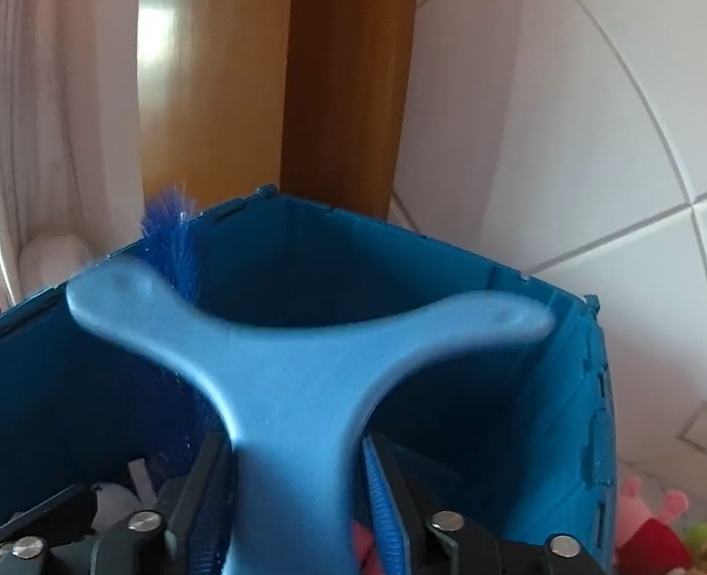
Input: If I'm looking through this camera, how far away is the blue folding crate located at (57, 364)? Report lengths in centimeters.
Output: Approximately 24.8 cm
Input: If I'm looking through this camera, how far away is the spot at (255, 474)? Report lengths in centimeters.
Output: Approximately 10.0 cm
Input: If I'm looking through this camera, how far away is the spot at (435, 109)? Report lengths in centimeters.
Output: Approximately 51.7 cm
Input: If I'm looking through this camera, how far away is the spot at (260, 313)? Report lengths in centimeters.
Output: Approximately 48.1 cm
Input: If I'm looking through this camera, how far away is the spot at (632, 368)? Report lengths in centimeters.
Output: Approximately 51.9 cm
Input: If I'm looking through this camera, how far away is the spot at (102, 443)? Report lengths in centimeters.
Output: Approximately 29.7 cm
